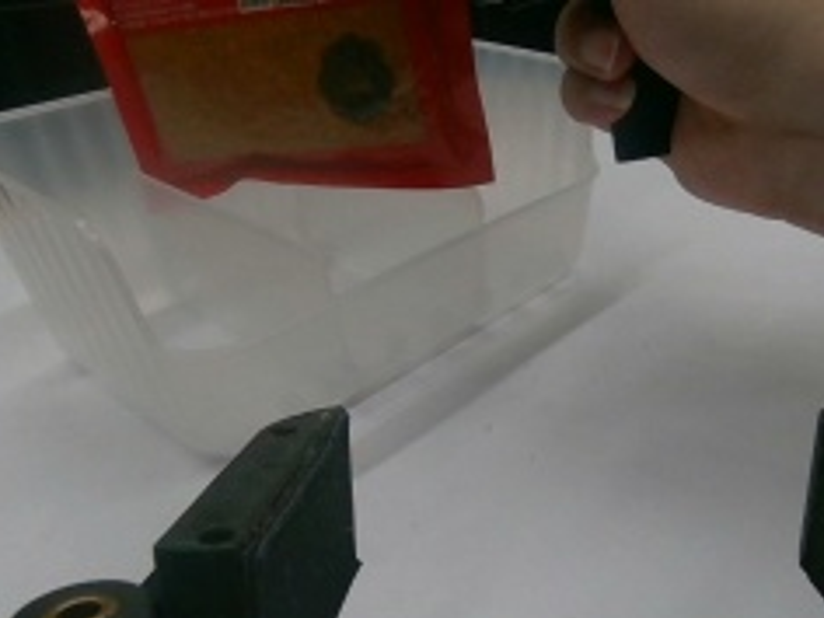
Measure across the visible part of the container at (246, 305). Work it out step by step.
Physical size: about 23.1 cm
Edges: (29, 288), (584, 222)
Size in the image = sqrt((584 - 29)^2 + (288 - 222)^2) = 559 px
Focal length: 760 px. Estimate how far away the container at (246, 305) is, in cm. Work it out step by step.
Depth = focal length * physical size / size in the image = 760 * 23.1 / 559 = 31.4 cm
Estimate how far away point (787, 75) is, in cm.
18.9
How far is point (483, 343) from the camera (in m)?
0.33
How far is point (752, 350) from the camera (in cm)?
32.5
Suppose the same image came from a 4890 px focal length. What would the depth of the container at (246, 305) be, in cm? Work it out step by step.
Depth = focal length * physical size / size in the image = 4890 * 23.1 / 559 = 202.1 cm
